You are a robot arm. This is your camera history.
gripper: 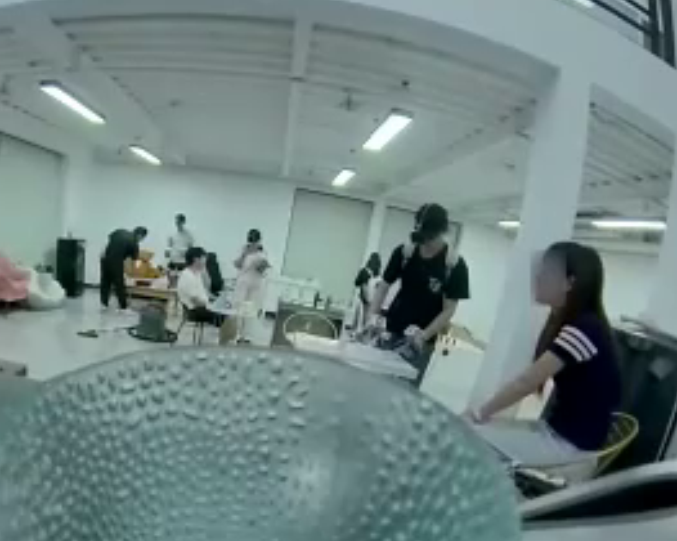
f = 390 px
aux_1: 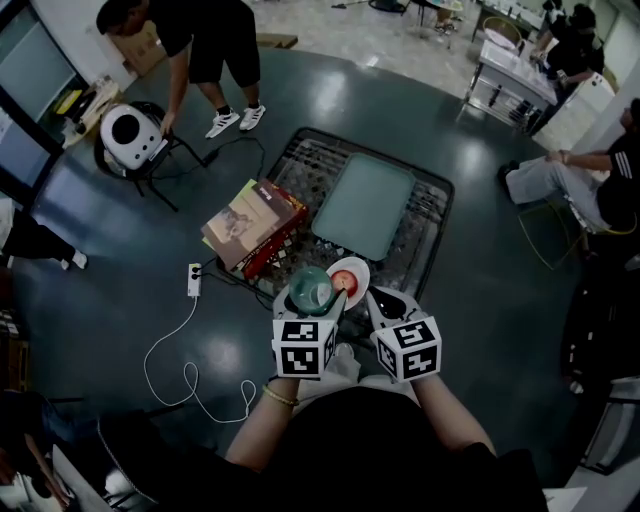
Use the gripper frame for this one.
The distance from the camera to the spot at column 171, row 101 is 4.12 meters.
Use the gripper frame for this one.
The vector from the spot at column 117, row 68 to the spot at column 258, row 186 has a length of 3.01 meters.
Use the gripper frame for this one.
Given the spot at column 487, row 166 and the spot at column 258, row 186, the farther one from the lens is the spot at column 258, row 186.
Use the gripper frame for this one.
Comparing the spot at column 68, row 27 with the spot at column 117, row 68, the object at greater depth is the spot at column 117, row 68.
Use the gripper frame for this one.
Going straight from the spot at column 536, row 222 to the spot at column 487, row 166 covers 2.96 meters.
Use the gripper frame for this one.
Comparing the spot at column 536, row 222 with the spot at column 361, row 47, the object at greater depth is the spot at column 361, row 47.
